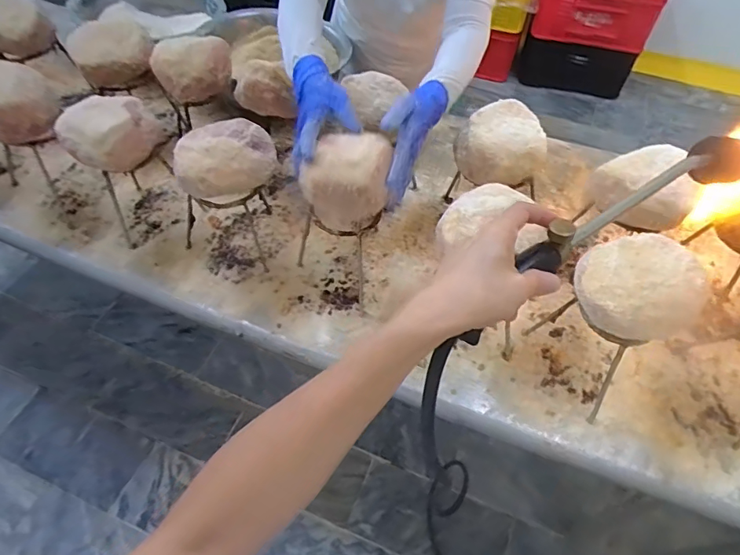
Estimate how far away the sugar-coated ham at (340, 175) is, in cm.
63.1
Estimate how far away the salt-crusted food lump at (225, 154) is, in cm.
66.1
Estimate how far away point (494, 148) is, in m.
0.66
